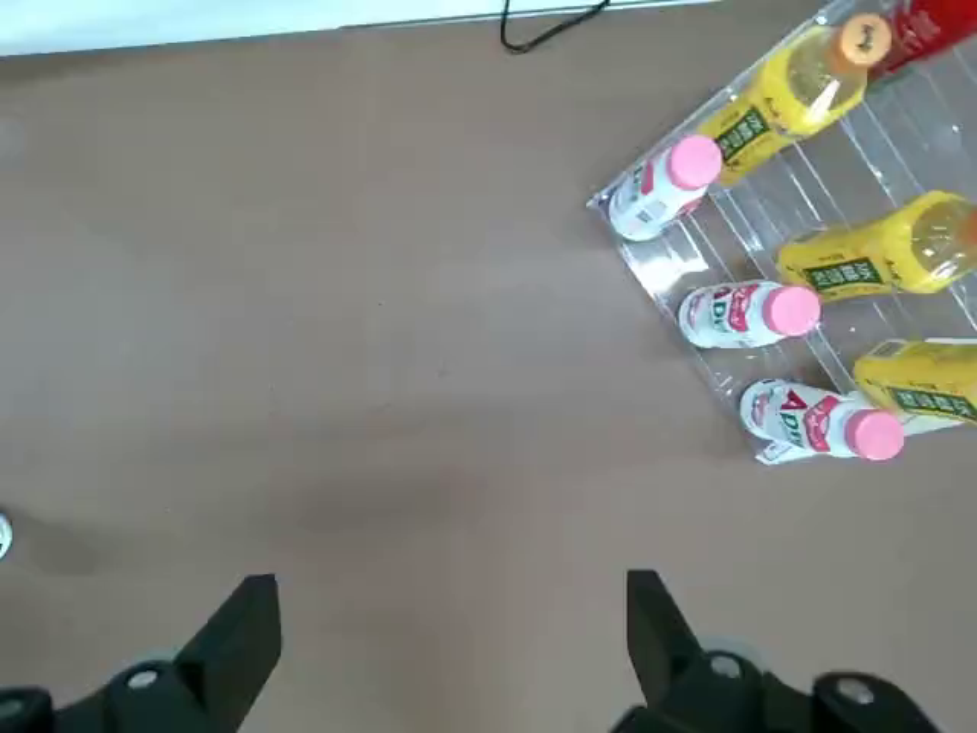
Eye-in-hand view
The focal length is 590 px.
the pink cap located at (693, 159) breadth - 41 millimetres
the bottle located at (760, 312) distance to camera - 476 millimetres
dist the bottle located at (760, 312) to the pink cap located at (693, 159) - 133 millimetres
